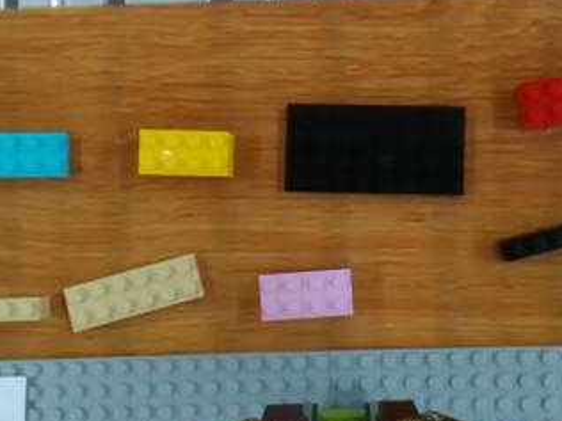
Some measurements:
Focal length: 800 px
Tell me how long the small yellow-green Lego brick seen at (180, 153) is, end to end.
Approximately 3.2 centimetres.
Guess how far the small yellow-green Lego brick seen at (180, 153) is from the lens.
Its depth is about 27.6 centimetres.
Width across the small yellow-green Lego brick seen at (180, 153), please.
Approximately 1.5 centimetres.
